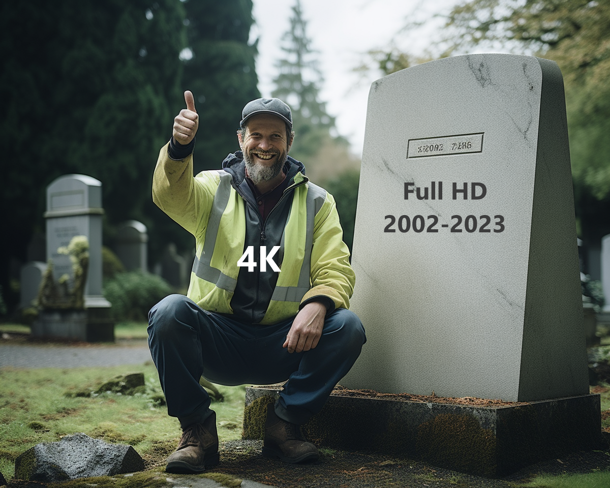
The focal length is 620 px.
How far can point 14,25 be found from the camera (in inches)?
508

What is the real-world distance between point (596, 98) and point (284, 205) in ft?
24.3

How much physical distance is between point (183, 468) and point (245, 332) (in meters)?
0.61

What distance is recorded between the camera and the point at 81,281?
9.05 meters

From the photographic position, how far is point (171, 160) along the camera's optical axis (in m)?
2.51

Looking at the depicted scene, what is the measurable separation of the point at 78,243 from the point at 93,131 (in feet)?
19.3

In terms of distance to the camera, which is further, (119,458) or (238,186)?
(238,186)

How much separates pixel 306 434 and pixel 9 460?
130 centimetres

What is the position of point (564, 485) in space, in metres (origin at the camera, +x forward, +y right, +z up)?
(2.27, 0.95, -0.88)

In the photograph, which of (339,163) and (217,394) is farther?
(339,163)

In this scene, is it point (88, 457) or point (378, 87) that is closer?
point (88, 457)

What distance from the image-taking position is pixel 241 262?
8.70 ft

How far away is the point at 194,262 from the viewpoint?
2795 millimetres

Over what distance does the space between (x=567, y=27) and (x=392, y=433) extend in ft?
21.9

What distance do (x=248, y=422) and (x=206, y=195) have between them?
3.74 ft

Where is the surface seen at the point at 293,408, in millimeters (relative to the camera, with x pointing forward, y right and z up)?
(2551, -49, -677)

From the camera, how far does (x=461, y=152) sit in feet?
9.40

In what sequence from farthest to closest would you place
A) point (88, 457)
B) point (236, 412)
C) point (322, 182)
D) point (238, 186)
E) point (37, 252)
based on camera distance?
point (322, 182), point (37, 252), point (236, 412), point (238, 186), point (88, 457)

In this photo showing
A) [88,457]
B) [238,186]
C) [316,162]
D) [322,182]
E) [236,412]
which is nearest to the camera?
[88,457]

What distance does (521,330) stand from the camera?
2629 mm

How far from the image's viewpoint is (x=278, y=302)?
2.67 metres

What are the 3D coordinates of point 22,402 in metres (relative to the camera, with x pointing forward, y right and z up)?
(3.98, -1.82, -1.02)

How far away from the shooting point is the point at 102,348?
26.7 ft
